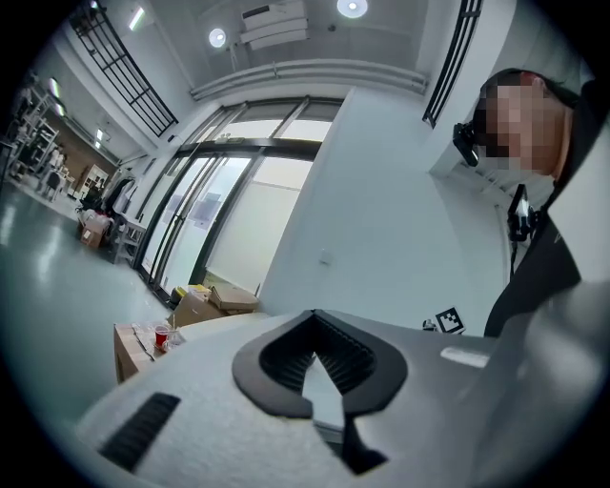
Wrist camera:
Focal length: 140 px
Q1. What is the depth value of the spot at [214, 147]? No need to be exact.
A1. Close to 205 cm.

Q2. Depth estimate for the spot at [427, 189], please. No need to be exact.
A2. The spot at [427, 189] sits about 112 cm away.

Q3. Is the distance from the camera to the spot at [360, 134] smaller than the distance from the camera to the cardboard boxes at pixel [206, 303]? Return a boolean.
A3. False

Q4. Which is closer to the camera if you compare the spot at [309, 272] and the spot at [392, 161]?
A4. The nearer one is the spot at [309, 272].

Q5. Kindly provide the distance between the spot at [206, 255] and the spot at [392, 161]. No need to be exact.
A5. Somewhere around 233 cm.

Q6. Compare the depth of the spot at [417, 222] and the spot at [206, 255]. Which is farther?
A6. Looks like the spot at [206, 255].

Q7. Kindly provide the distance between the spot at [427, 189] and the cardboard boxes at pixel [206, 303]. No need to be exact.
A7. Estimated: 205 cm.

